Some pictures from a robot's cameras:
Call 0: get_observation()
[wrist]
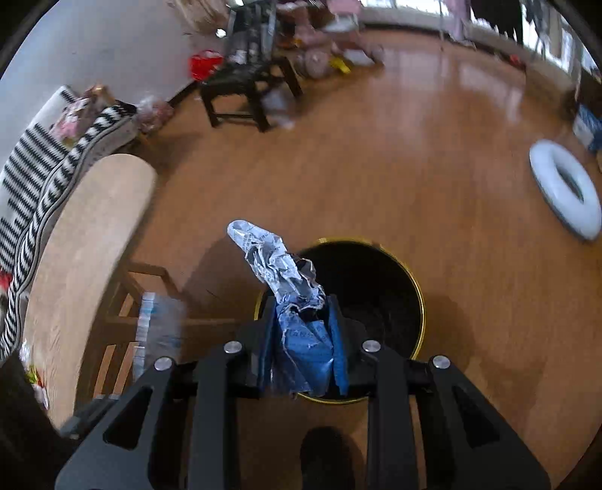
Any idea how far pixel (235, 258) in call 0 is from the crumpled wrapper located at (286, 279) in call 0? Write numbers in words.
Five hundred eighty-eight millimetres
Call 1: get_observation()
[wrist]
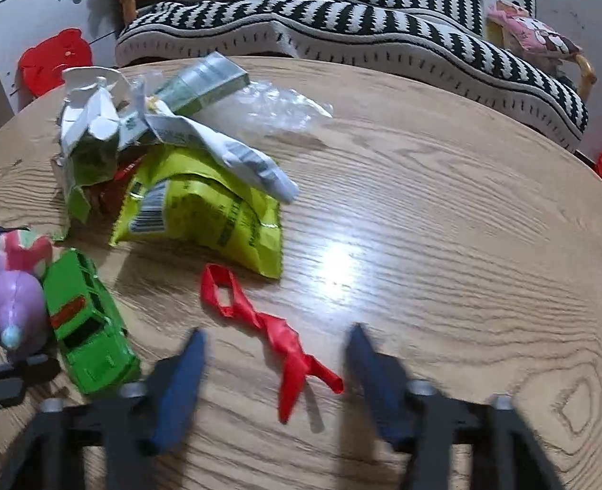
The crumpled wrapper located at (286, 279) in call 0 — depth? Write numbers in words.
One hundred thirty-two millimetres
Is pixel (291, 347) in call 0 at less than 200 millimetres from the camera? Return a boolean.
True
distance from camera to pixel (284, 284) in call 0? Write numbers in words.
One hundred thirty millimetres
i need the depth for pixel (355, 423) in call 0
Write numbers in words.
Four hundred seventeen millimetres
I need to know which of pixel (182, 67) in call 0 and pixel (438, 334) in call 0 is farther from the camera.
Pixel (182, 67) in call 0
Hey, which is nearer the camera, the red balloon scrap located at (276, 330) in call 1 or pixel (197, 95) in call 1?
The red balloon scrap located at (276, 330) in call 1
